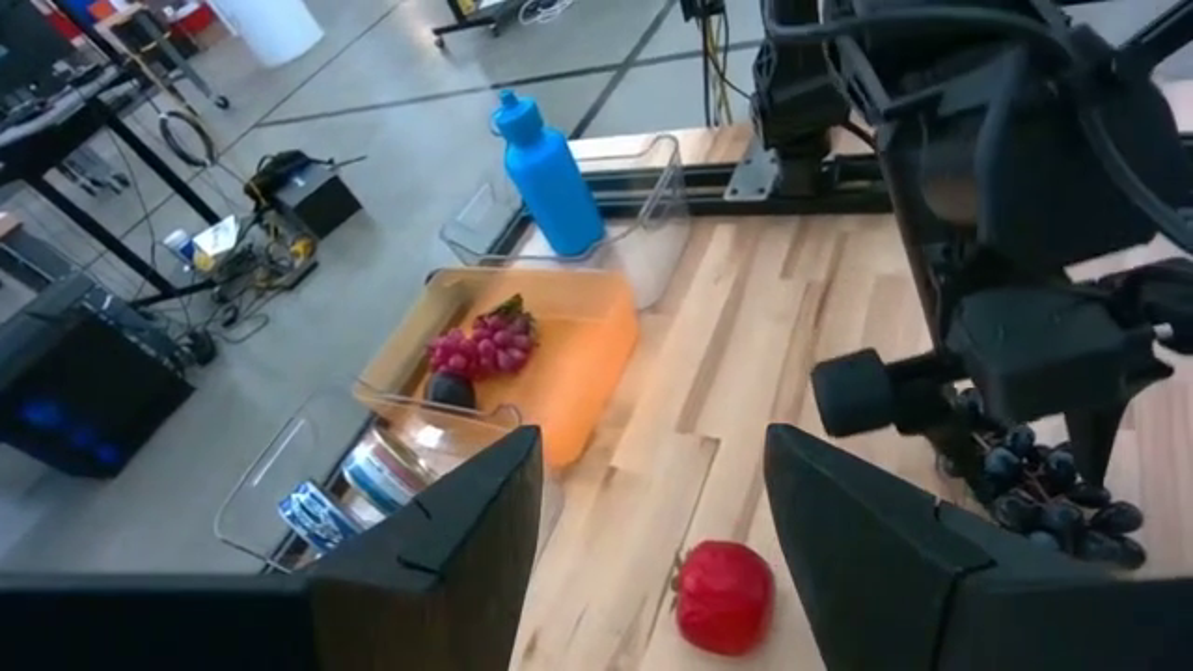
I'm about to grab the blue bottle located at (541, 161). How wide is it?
2.7 inches
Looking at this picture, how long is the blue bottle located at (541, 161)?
7.8 inches
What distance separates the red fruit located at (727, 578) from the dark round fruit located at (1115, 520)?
8.6 inches
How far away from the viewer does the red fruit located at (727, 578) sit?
14.5 inches
